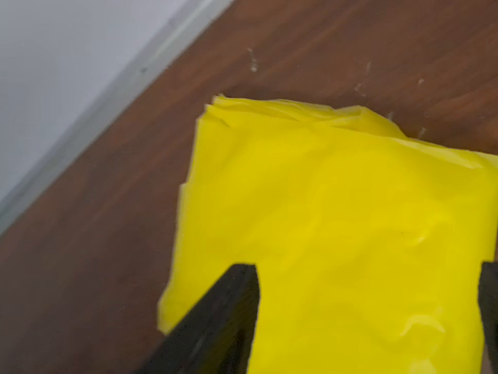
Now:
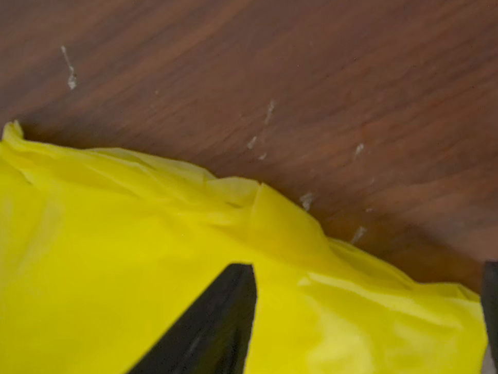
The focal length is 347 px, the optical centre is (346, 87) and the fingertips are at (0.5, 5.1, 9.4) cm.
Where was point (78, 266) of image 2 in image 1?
[257, 165]
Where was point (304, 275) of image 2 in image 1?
[390, 140]
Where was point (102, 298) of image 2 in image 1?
[271, 181]
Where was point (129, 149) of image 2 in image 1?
[286, 99]
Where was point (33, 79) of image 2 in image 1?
[232, 69]
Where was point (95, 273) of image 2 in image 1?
[267, 167]
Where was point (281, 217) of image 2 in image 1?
[376, 121]
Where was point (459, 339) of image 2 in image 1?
[483, 179]
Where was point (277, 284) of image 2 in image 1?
[373, 150]
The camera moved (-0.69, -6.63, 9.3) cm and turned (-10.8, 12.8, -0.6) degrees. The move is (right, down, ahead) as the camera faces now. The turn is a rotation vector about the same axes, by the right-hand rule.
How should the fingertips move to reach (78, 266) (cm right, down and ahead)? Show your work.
Same point in image 1: (257, 165)
Lens distortion: small
Without the rotation = (257, 165) rotated by (10.8, -12.8, 0.6) degrees = (171, 100)
Parallax in y = 100 - 266 = -166 px
Pixels from centre = 100 - 87 = 13 px
Depth = (focal length * move down - pixels from centre * move ahead) / parallax = (347 * (-6.63) - 13 * 9.3) / (-166) = (-2300.61 - 120.9) / (-166) = -2421.51 / (-166) = 14.6 cm
Right of the camera ~ -11.4 cm
Down from the camera ~ 7.0 cm
Offset = (right, down, depth) - fingertips = (-11.4, 7.0, 14.6) - (0.5, 5.1, 9.4) = (-11.9, 1.9, 5.2) cm
Between the fingers? no
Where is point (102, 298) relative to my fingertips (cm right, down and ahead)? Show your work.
Same point in image 1: (271, 181)
Lens distortion: small
Without the rotation = (271, 181) rotated by (10.8, -12.8, 0.6) degrees = (187, 116)
Parallax in y = 116 - 298 = -182 px
Pixels from centre = 116 - 87 = 29 px
Depth = (focal length * move down - pixels from centre * move ahead) / parallax = (347 * (-6.63) - 29 * 9.3) / (-182) = (-2300.61 - 269.7) / (-182) = -2570.31 / (-182) = 14.1 cm
Right of the camera ~ -10.0 cm
Down from the camera ~ 8.0 cm
Offset = (right, down, depth) - fingertips = (-10.0, 8.0, 14.1) - (0.5, 5.1, 9.4) = (-10.5, 2.9, 4.7) cm
Between the fingers? no
